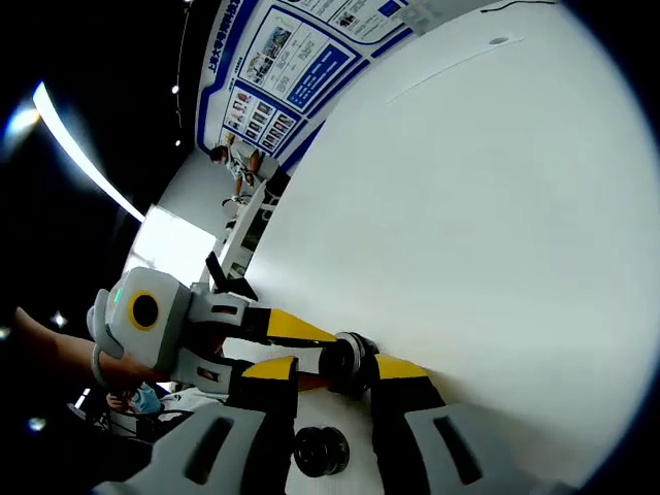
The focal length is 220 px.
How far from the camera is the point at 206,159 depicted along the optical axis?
3.58 m

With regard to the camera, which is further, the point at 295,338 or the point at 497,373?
the point at 295,338

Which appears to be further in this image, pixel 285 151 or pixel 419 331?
pixel 285 151

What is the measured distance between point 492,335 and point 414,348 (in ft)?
0.15

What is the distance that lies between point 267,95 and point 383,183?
2807 mm

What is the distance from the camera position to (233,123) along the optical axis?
266.4 centimetres

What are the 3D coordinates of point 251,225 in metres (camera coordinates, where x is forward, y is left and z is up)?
(2.063, 0.829, 0.296)

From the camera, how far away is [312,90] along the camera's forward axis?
6.302ft

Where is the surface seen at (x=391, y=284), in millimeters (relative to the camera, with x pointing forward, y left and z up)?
(151, -41, -21)

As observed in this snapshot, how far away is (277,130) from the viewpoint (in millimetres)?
2671

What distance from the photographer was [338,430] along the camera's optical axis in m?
0.12

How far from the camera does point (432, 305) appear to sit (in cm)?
11.6

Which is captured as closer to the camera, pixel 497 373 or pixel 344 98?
pixel 497 373

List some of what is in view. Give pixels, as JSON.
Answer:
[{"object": "black rubber ring", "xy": [345, 361]}]

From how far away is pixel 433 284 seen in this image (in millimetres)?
122

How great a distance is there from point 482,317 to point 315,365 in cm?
14.1

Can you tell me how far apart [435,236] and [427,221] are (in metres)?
0.02

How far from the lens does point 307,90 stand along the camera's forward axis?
193.6cm
